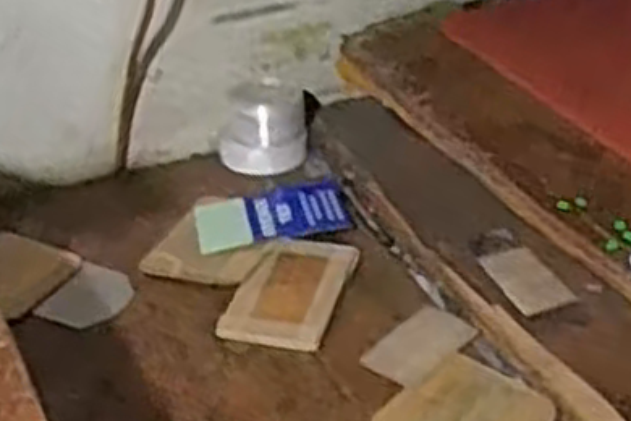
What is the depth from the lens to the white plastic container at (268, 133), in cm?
120.6
